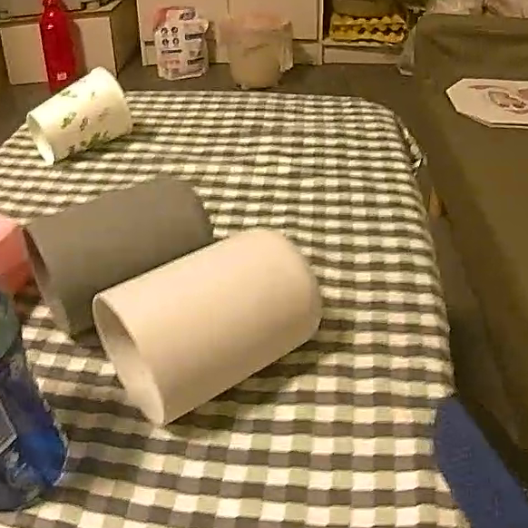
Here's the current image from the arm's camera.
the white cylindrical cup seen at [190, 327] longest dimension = 12 cm
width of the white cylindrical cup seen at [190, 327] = 7 cm
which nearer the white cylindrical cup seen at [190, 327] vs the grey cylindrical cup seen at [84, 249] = the white cylindrical cup
